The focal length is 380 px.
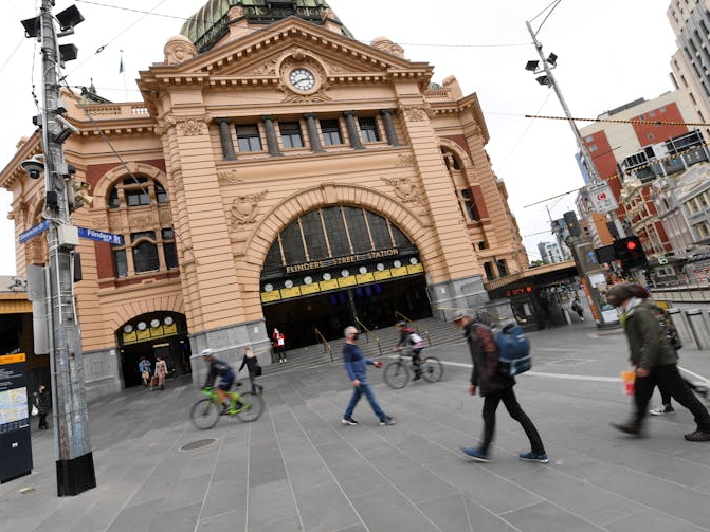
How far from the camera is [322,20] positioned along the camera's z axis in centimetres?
3531

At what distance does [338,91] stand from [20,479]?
2721 cm

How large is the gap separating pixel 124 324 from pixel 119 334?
0.77m

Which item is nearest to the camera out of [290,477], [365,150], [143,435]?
[290,477]

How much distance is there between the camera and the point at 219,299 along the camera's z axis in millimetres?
21081

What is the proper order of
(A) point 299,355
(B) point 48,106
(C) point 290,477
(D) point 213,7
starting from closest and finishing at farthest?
1. (C) point 290,477
2. (B) point 48,106
3. (A) point 299,355
4. (D) point 213,7

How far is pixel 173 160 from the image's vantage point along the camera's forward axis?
22794 millimetres

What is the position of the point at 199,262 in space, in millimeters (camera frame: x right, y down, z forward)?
(-8817, -171, 21197)

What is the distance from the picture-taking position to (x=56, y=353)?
6625 millimetres

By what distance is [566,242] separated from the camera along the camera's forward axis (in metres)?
18.4

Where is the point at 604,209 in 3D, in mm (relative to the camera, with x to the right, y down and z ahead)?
(8036, -1808, 12766)

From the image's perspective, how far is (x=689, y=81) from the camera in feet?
208

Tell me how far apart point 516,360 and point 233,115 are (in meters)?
24.8

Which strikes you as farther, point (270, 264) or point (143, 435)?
point (270, 264)

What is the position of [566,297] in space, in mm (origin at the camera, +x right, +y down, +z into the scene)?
(21651, 3280, 40423)

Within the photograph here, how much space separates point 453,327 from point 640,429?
18.5 metres

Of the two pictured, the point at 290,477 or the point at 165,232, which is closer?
the point at 290,477

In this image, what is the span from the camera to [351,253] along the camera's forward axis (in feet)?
84.5

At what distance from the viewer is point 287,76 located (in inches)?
1050

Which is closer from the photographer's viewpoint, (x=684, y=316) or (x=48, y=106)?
(x=48, y=106)

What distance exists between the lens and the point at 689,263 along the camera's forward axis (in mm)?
56246

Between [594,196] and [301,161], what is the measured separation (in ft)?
58.0

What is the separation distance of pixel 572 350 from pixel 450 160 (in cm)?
2333
